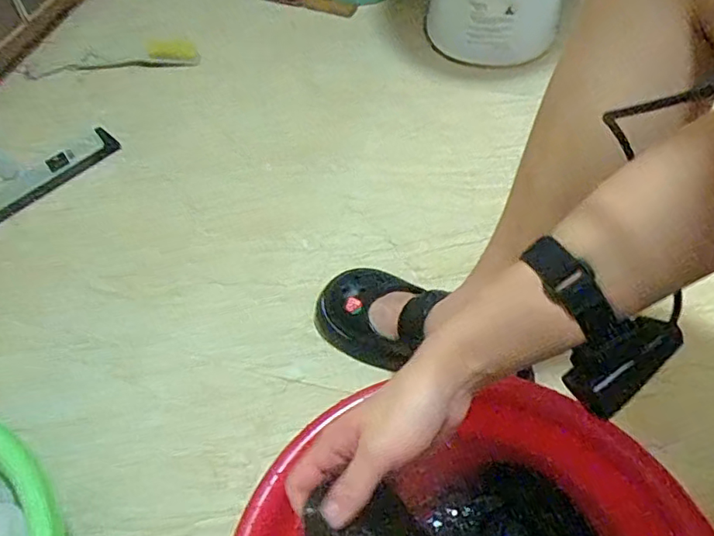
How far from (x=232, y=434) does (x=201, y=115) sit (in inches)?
22.36

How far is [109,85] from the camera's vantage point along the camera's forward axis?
970 millimetres

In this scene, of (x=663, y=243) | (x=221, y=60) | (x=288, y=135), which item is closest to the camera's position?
(x=663, y=243)

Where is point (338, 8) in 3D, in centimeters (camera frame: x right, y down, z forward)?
(-3.7, -51.4, 108.7)

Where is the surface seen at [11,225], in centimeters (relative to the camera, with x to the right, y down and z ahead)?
(-48.3, -6.0, 76.0)

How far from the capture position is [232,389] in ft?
2.043

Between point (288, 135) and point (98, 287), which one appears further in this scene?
point (288, 135)

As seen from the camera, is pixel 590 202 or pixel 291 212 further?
pixel 291 212

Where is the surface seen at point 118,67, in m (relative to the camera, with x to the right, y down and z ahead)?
(-0.419, -0.351, 0.957)

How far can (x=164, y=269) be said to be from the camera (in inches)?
28.35

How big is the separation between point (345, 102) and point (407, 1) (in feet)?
1.137

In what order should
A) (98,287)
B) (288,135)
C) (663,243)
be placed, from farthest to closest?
(288,135), (98,287), (663,243)

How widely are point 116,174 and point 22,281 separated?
0.217 metres

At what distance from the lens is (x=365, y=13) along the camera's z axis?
3.551 ft

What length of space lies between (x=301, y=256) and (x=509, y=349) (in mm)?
444

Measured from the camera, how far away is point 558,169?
1.553 feet

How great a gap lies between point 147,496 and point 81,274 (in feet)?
1.010

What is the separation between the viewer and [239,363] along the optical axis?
2.107 ft

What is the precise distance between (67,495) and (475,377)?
0.455 meters

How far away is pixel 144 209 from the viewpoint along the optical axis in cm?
78.6

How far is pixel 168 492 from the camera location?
55.7 centimetres

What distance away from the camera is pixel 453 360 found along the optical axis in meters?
0.338
